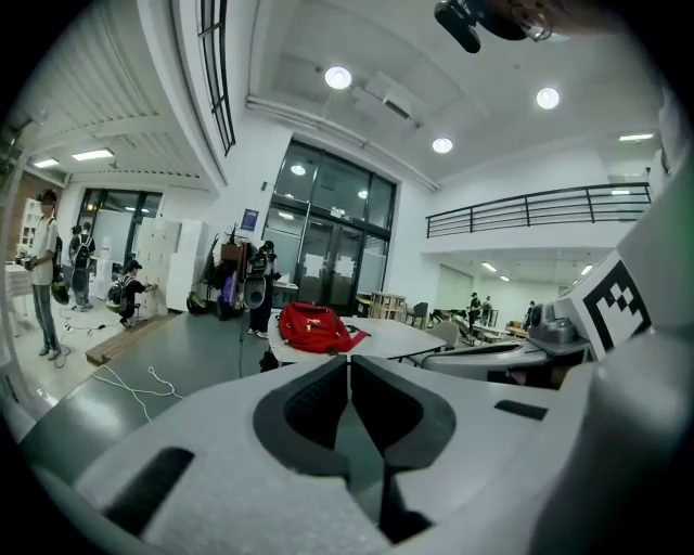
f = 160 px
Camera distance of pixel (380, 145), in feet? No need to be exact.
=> 13
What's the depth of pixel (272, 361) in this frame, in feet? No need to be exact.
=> 2
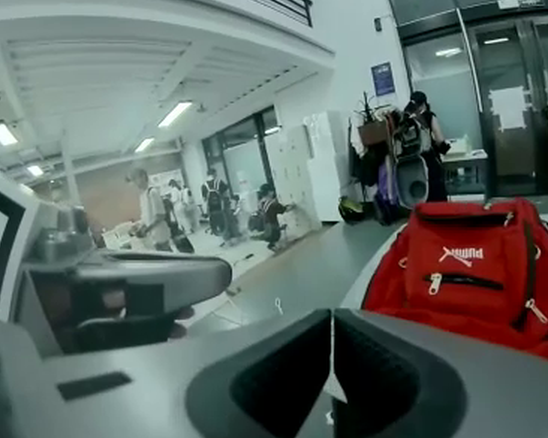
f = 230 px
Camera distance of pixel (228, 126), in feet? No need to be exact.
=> 14
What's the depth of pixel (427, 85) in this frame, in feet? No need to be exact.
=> 7
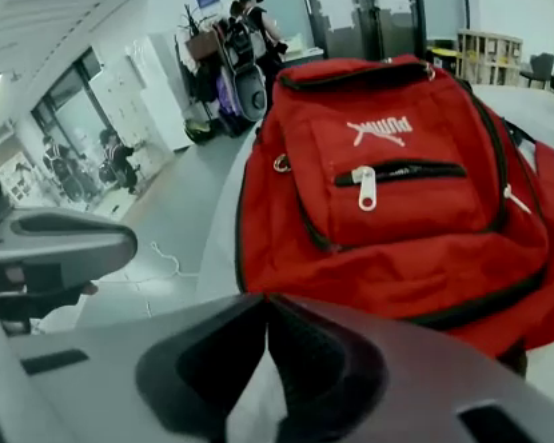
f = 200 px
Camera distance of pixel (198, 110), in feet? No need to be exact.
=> 8
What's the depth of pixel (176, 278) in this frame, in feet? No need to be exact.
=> 4
